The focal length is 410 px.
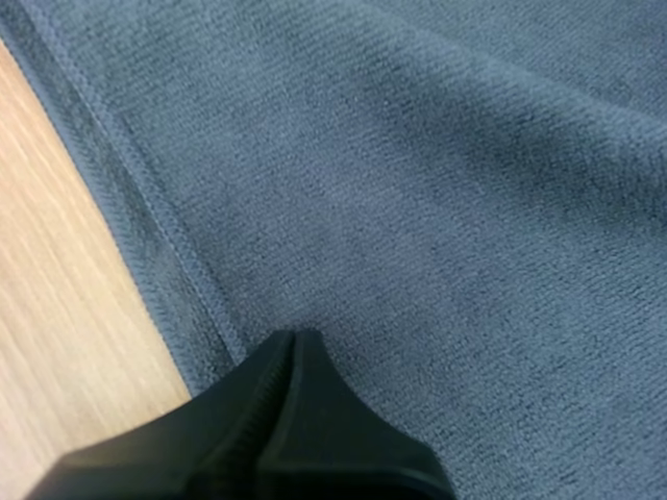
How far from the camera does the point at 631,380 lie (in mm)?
136

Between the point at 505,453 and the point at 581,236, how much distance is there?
79 millimetres

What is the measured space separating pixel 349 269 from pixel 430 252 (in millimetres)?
28

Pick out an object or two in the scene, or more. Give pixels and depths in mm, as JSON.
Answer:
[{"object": "towel", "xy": [438, 188], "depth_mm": 139}]

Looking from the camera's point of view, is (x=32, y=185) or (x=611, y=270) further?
(x=611, y=270)

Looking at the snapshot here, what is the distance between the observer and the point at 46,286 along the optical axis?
0.375ft

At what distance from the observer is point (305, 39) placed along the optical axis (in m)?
0.137

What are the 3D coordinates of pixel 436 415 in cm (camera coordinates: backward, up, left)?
(-12.9, -5.4, -3.1)

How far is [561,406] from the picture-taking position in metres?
0.133

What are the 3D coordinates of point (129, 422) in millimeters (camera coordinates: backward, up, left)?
(-113, -49, 59)

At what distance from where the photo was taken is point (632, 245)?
14.4 centimetres

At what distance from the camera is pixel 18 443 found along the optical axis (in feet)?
0.352

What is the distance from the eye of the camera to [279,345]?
0.109 m

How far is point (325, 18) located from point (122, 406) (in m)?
0.138

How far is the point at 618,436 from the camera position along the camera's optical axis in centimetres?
13.3

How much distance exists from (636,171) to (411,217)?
82mm
